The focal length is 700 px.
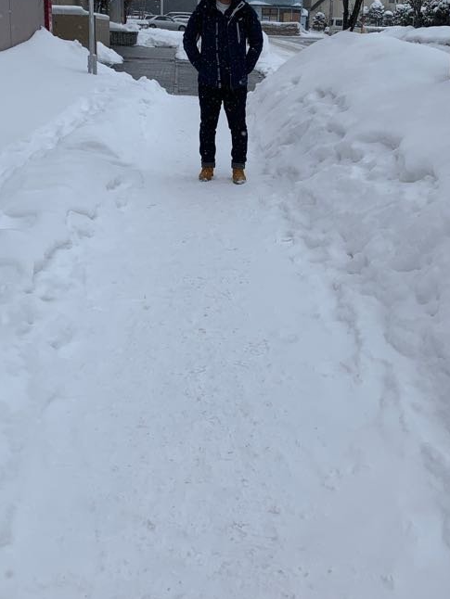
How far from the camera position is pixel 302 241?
449 cm

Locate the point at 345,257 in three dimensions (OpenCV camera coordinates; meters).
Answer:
(0.70, -0.25, 4.05)

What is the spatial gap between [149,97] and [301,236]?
7009 mm

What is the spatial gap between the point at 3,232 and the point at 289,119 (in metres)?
4.07

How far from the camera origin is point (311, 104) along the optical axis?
23.2 ft

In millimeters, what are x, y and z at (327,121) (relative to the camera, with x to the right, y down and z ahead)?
(911, -1589, 6157)

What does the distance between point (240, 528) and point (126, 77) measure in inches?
453

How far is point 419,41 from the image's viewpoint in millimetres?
15632

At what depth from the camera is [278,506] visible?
7.82 feet

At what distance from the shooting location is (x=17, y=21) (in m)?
11.4

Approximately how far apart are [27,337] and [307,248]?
1920 mm

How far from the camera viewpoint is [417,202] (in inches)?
154

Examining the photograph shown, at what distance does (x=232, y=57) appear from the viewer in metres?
5.75

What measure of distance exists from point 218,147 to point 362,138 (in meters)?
2.62

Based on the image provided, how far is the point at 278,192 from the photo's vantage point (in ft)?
18.3

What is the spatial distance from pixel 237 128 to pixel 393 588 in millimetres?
4526

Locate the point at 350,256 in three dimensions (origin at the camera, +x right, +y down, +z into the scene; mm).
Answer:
(718, -253, 4024)

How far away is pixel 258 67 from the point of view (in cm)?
1816

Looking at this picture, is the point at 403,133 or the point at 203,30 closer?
the point at 403,133
